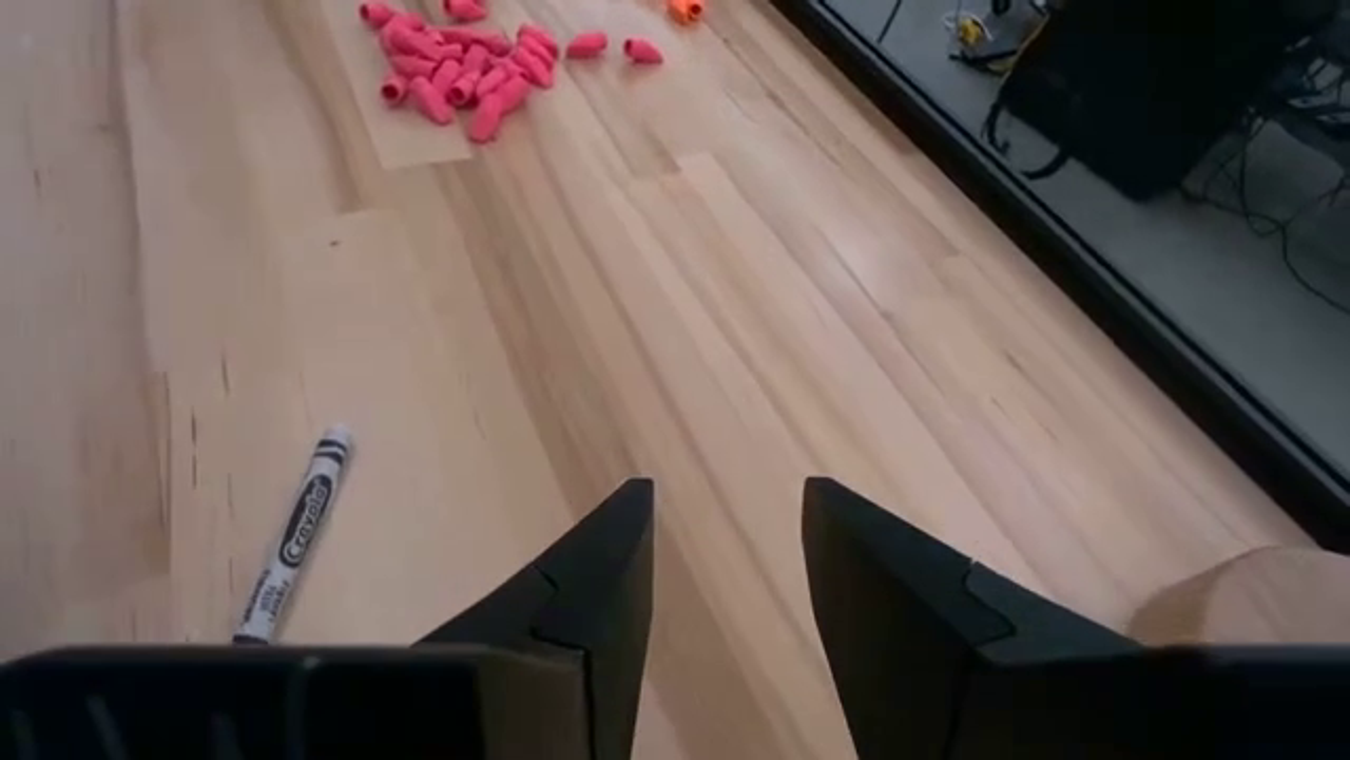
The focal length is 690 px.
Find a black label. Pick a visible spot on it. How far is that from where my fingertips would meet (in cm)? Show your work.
Where the fingertips would meet: pixel (740, 500), depth ≈ 10.9 cm
Black label: pixel (311, 505), depth ≈ 20.1 cm
Ahead = object depth − fingertip depth = 20.1 − 10.9 = 9.2 cm
Right of the fingertips ≈ -11.8 cm
Down from the fingertips ≈ 1.8 cm
Total distance = √(ahead² + right² + down²) = √(9.2² + (-11.8)² + 1.8²) = 15.1 cm
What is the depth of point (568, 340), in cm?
26.5
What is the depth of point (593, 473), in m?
0.232
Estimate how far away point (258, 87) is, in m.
0.322
